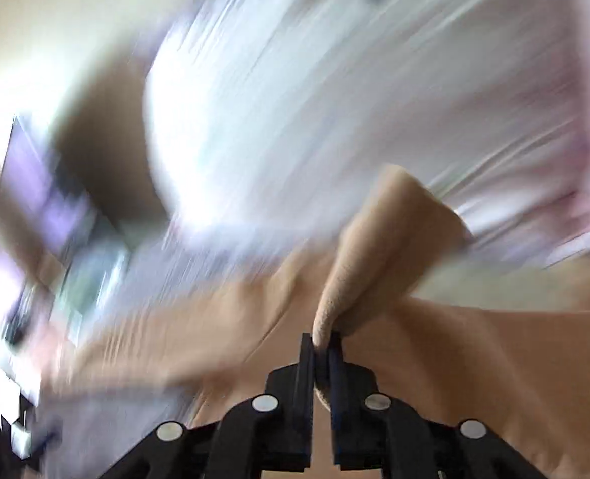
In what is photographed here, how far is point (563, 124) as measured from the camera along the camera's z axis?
6.74 inches

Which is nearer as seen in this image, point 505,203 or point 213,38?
point 505,203

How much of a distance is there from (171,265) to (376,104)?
34.8cm

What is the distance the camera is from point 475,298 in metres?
0.220

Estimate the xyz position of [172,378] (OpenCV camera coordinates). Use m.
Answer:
(-0.118, 0.127, 0.254)

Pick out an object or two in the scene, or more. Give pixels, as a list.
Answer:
- tan garment (381, 246)

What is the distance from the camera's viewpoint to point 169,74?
1.073 feet

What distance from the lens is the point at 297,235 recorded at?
335mm

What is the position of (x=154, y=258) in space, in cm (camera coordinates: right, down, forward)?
(-22.9, 2.7, 46.7)

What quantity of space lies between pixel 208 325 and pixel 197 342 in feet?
0.066

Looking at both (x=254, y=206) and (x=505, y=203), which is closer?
(x=505, y=203)

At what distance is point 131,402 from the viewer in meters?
0.255

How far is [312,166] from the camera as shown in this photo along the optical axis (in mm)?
271

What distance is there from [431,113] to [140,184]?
28.53 inches

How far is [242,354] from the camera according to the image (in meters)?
0.243

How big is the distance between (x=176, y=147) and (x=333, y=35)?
236mm

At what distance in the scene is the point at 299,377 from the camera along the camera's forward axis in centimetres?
8.8
